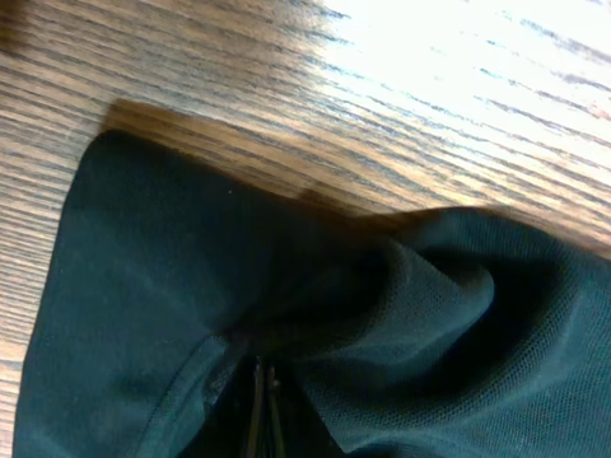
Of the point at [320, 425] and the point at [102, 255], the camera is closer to the point at [320, 425].
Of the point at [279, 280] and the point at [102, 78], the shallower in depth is the point at [102, 78].
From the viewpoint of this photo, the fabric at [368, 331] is 0.113m away.
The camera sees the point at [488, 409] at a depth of 0.129m.
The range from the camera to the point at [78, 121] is 0.104m.
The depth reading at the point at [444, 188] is 0.120m.
